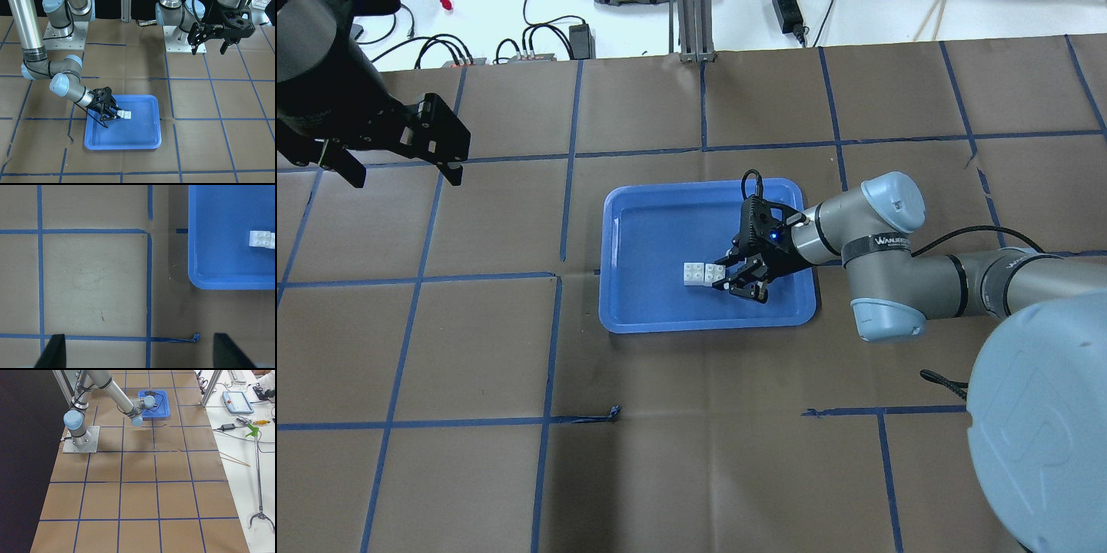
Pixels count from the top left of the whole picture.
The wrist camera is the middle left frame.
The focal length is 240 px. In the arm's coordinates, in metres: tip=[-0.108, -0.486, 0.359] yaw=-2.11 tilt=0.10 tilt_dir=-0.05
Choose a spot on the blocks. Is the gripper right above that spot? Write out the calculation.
Blocks: pixel (266, 238)
Where the gripper would land: (137, 271)
Gap right in the picture ≈ 0.263 m
Gap up in the picture ≈ 0.065 m
Picture right, in the arm's axes = (cos(yaw), sin(yaw)) = (cos(-2.11), sin(-2.11)) = (-0.513, -0.858)
Picture up, in the arm's axes = (-sin(yaw), cos(yaw)) = (0.858, -0.513)
Move = gap right × picture right + gap up × picture up = 0.263 × (-0.513, -0.858) + 0.065 × (0.858, -0.513) = (-0.079, -0.259) m
Goal = tip + move = (-0.108, -0.486) + (-0.079, -0.259) = (-0.187, -0.745) m
Length of the move = √((-0.079)² + (-0.259)²) = 0.271 m
Lined up (within 0.02 m)? 0.271 ≥ 0.02, so no
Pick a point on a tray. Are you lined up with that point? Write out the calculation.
Tray: pixel (236, 282)
Where the gripper would land: (137, 271)
Gap right in the picture ≈ 0.200 m
Gap up in the picture ≈ -0.021 m
Picture right, in the arm's axes = (cos(yaw), sin(yaw)) = (cos(-2.11), sin(-2.11)) = (-0.513, -0.858)
Picture up, in the arm's axes = (-sin(yaw), cos(yaw)) = (0.858, -0.513)
Move = gap right × picture right + gap up × picture up = 0.200 × (-0.513, -0.858) + (-0.021) × (0.858, -0.513) = (-0.121, -0.161) m
Goal = tip + move = (-0.108, -0.486) + (-0.121, -0.161) = (-0.229, -0.647) m
Length of the move = √((-0.121)² + (-0.161)²) = 0.201 m
Lined up (within 0.02 m)? 0.201 ≥ 0.02, so no
